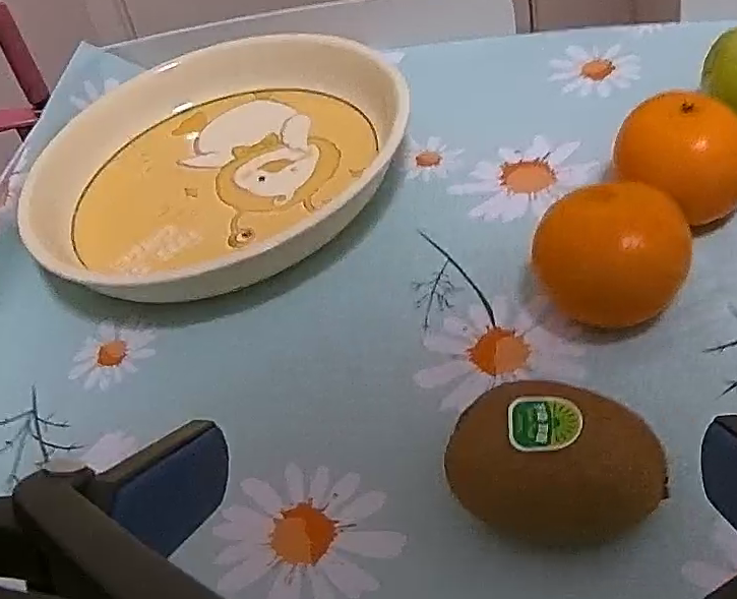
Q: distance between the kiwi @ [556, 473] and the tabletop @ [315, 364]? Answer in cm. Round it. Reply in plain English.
Approximately 12 cm.
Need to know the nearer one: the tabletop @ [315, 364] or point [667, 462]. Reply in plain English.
Point [667, 462] is the nearer one.
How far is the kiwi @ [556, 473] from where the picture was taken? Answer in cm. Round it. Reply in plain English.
Maybe 20 cm.
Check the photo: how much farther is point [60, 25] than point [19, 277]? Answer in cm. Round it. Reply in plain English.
That's about 88 cm.
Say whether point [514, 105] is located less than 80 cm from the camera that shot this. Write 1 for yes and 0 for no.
1
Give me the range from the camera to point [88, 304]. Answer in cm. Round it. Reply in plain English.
34 cm.
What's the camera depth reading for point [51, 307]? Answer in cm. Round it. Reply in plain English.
Close to 35 cm.
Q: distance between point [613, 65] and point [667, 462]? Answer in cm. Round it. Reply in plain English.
Close to 25 cm.
